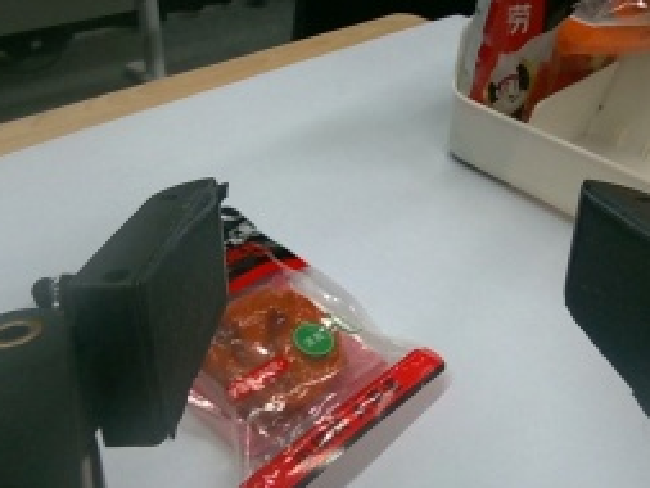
The depth gap between the spot at pixel (491, 443) and the farther spot at pixel (181, 106) is 8.0 inches.
The camera is separated from the packet near (314, 363) by 8.9 inches.
The estimated depth of the spot at pixel (193, 1) from the camera is 92.0 inches.
Given the spot at pixel (309, 232) and the spot at pixel (206, 60), the farther one from the lens is the spot at pixel (206, 60).
Measured from the camera, the farther of the spot at pixel (24, 50) and the spot at pixel (255, 383) is the spot at pixel (24, 50).
